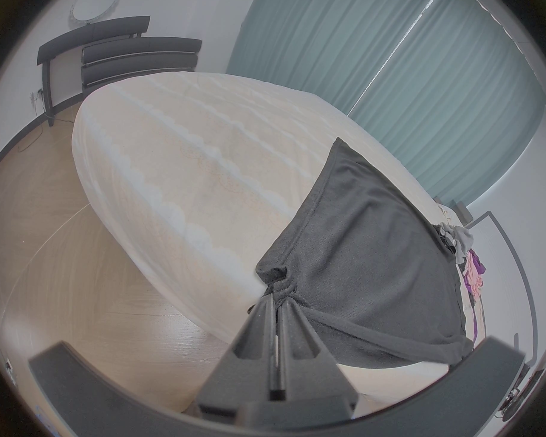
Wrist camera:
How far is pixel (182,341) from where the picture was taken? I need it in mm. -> 331 mm
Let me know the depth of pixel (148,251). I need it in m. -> 0.123 m
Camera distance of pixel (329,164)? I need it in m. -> 0.254 m
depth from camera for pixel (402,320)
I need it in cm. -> 12.3 cm
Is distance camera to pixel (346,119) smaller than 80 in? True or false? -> true
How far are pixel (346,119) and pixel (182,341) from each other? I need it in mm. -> 1357 mm
